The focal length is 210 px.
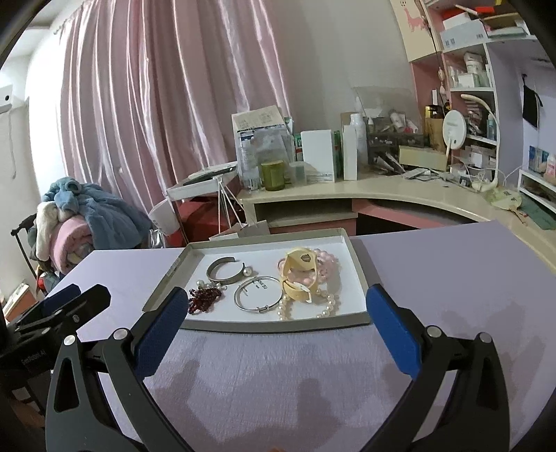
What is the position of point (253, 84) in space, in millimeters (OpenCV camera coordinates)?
(-116, -680, 866)

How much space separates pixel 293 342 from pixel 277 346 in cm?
1.8

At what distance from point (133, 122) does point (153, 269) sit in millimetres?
933

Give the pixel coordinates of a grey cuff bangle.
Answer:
[222, 271]

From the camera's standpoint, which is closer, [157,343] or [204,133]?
[157,343]

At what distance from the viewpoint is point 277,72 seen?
0.775 metres

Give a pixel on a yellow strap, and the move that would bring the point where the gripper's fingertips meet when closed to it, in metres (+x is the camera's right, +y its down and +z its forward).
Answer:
(299, 276), offset (0.030, 0.036, 0.173)

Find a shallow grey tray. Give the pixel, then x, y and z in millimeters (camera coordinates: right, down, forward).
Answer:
[360,275], at (109, 65, 264)

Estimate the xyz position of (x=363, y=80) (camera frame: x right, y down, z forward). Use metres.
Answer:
(0.421, -0.716, 0.818)

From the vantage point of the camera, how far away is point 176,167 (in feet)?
3.180

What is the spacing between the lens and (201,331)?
23.5cm

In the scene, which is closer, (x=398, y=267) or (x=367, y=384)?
(x=367, y=384)

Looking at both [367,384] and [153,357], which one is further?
[367,384]

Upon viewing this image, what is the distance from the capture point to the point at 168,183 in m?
0.995

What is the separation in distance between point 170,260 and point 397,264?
42.3 cm

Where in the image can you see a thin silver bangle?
(258, 296)

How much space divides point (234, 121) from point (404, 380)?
0.886 metres

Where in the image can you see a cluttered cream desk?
[382,195]

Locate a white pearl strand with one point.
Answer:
[306,308]

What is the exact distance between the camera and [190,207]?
80.9 cm

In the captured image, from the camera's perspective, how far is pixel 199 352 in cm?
20.7

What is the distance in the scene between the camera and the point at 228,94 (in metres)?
0.884

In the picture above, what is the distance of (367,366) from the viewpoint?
0.165 m
